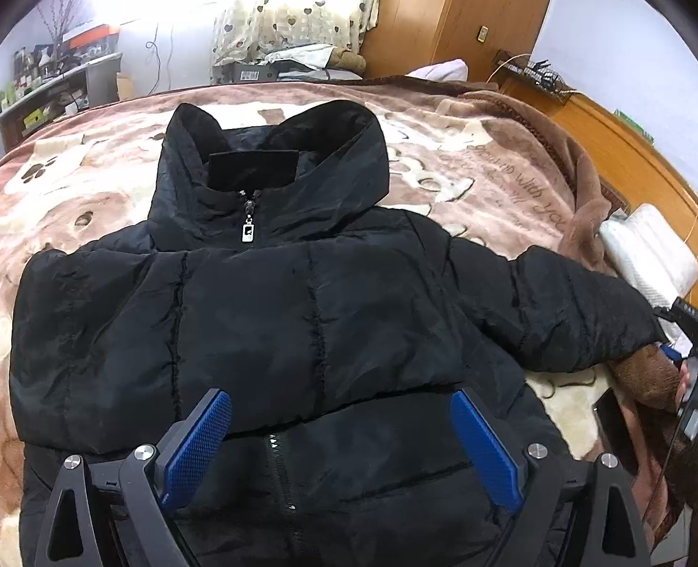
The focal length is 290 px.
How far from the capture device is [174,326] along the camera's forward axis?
163 mm

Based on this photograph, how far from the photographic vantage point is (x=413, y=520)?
14.0 cm

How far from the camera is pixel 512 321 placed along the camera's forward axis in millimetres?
250

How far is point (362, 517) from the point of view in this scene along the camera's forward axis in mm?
140

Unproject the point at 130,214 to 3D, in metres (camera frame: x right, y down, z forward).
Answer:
(-0.292, -0.100, 0.304)

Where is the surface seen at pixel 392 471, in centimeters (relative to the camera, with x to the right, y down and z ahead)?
(3.0, 12.4, 16.3)

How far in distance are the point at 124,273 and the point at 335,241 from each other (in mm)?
174

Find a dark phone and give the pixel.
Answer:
[611, 415]

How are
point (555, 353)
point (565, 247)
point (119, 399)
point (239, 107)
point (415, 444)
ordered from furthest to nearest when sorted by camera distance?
point (239, 107) → point (565, 247) → point (555, 353) → point (415, 444) → point (119, 399)

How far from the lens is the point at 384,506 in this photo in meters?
0.146

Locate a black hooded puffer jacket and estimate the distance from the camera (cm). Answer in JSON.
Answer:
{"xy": [270, 319], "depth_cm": 18.4}

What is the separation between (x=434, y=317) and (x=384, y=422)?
3.69 inches

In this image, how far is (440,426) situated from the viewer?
188 mm

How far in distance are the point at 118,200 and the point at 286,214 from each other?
285 millimetres

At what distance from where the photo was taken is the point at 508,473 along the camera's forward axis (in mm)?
59

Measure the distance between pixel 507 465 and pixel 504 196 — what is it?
0.595m

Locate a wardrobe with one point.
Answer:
(463, 27)

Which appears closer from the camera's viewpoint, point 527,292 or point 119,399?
point 119,399

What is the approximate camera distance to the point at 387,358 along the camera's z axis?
20.0 cm

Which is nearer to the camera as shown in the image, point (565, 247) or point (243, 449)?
point (243, 449)
